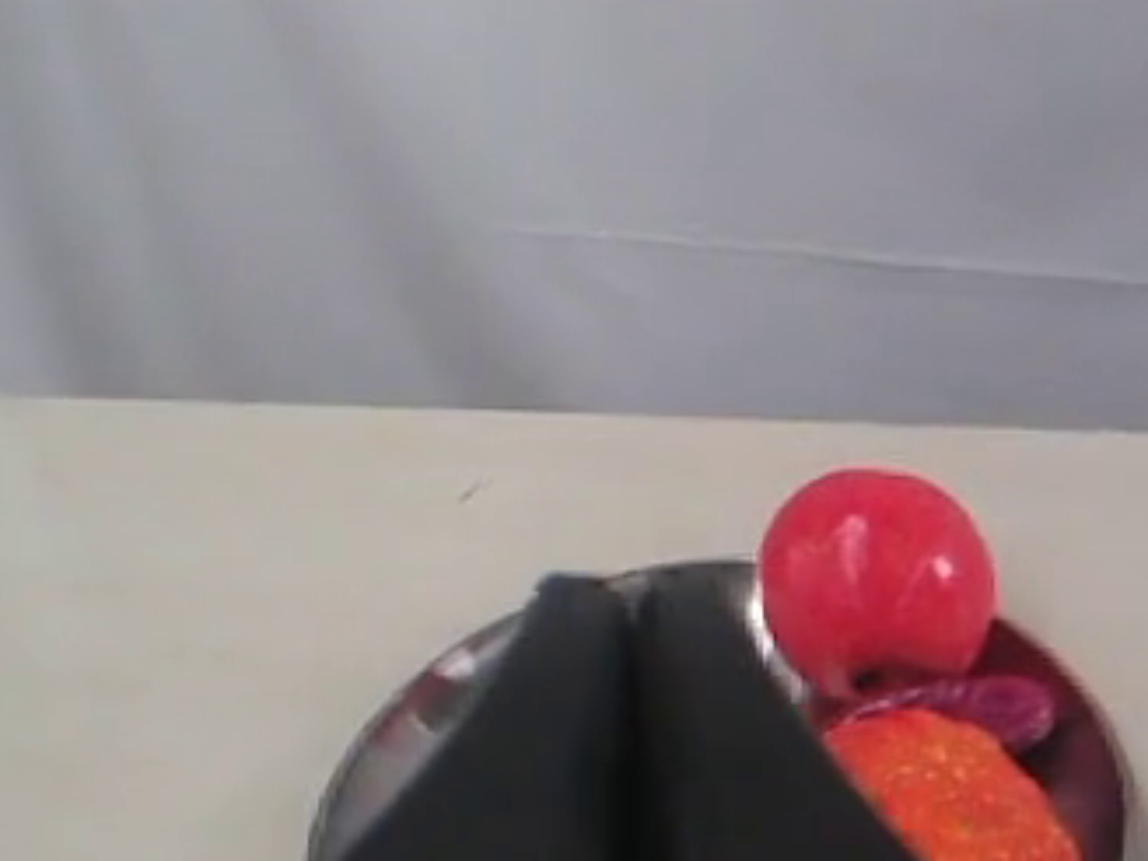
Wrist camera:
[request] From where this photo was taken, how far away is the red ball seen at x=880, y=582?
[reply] 575 mm
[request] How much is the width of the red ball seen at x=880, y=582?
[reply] 78 mm
